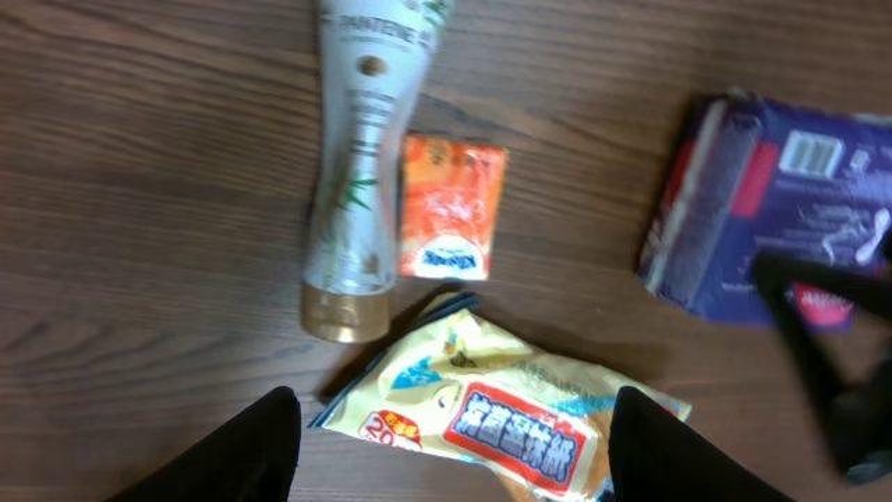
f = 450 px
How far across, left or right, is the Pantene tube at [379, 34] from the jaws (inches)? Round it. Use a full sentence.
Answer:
For the fingers to line up with the Pantene tube at [379, 34], the hand should shift 1 in to the left.
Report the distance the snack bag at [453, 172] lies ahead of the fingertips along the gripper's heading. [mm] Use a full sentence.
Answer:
The snack bag at [453, 172] lies ahead of the gripper tips, along the gripper axis, by 150 mm.
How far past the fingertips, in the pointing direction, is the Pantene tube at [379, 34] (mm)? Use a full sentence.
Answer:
The forward distance from the fingertips along the gripper's pointing direction to the Pantene tube at [379, 34] is 133 mm.
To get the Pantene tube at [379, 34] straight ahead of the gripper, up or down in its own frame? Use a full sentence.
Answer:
In the tool frame, the vertical direction toward the Pantene tube at [379, 34] is up.
